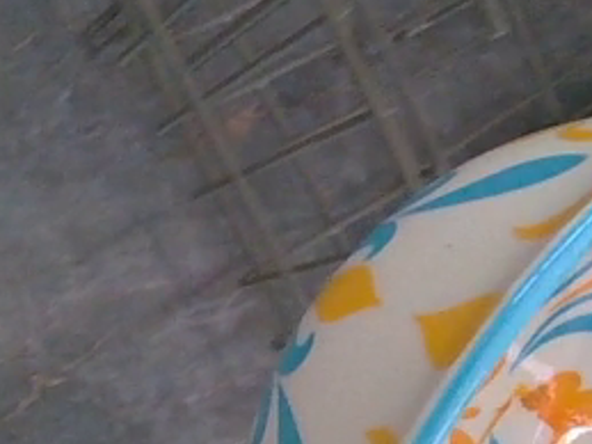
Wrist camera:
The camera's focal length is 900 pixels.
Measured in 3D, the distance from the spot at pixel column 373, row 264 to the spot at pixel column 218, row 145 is 33 centimeters.
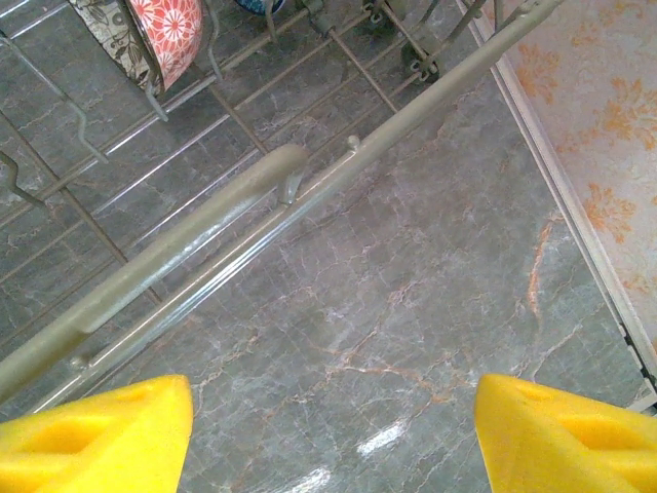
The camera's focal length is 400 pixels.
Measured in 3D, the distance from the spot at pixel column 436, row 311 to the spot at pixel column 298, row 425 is 13 centimeters.
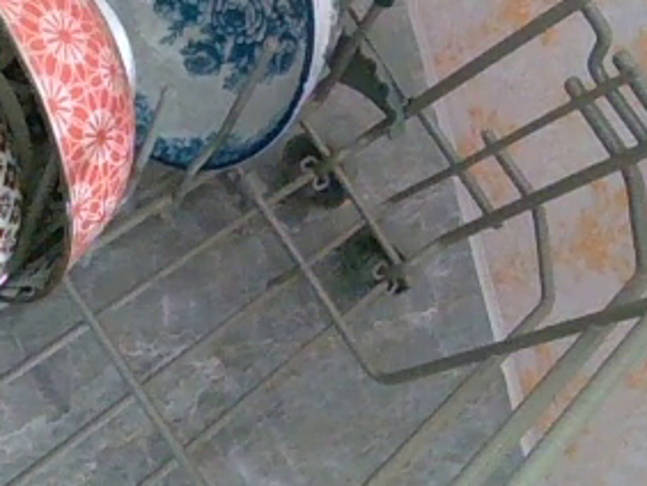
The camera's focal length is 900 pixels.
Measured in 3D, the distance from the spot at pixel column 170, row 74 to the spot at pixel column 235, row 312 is 10 centimeters.
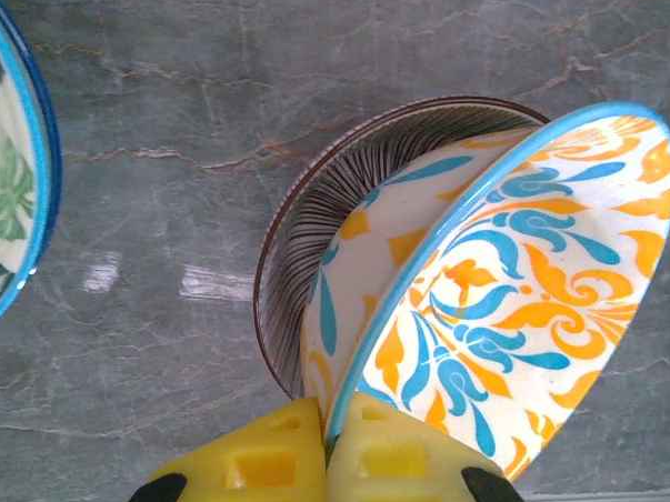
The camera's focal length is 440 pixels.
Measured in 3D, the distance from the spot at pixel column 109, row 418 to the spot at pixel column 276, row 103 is 15 centimeters.
